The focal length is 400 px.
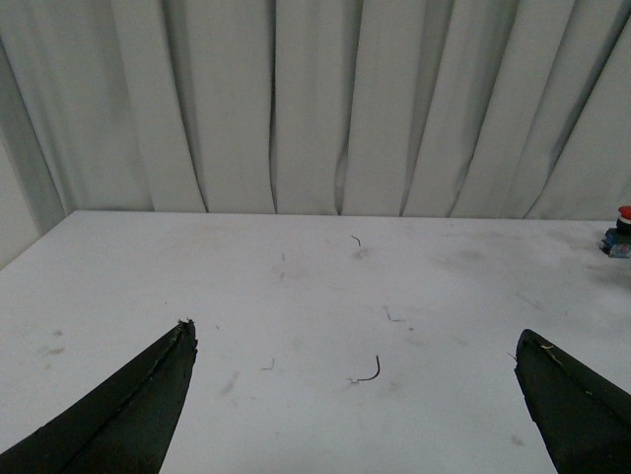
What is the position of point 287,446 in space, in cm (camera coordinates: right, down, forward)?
(-2.4, 17.5, 33.6)

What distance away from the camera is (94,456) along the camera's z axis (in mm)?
62

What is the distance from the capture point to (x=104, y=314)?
0.475 meters

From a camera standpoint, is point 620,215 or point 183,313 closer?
point 183,313

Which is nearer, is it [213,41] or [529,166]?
[213,41]

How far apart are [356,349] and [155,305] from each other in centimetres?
25.5

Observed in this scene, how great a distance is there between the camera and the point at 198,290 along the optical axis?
1.702 ft

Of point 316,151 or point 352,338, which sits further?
point 316,151

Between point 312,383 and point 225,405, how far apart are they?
0.283ft

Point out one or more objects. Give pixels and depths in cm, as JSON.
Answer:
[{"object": "bare white table", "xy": [297, 287], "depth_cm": 53.0}]

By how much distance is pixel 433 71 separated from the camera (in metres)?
0.563

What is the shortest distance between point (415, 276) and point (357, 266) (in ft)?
0.276

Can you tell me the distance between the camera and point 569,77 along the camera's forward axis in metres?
0.561

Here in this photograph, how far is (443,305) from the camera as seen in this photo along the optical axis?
506 millimetres

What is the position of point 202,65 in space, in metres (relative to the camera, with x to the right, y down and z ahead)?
(-0.157, -0.246, 0.544)

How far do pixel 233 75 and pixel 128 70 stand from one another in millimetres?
142

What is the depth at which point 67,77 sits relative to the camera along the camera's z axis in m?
0.556

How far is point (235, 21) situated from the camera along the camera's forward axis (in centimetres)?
51.3
